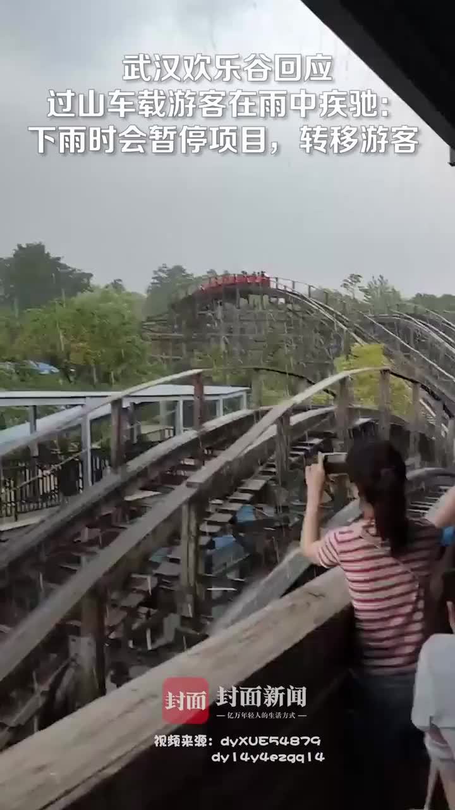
<question>Camera distance of the red and white striped shirt at (385, 590) in cm?</question>
<answer>274 cm</answer>
<question>Please determine how far apart the spot at pixel (263, 363) and the red and white striped shirt at (385, 590) are. Give it in cm.</question>
<answer>85 cm</answer>
<question>Estimate depth: the spot at pixel (263, 363). Give it in cm.</question>
<answer>278 cm</answer>
<question>Please determine how far apart the spot at pixel (292, 571) and the spot at pixel (52, 504) are. Give it in cm.</question>
<answer>84 cm</answer>
<question>does the spot at pixel (270, 269) sit further than 100 cm away from the lens
Return a boolean.</question>
<answer>true</answer>
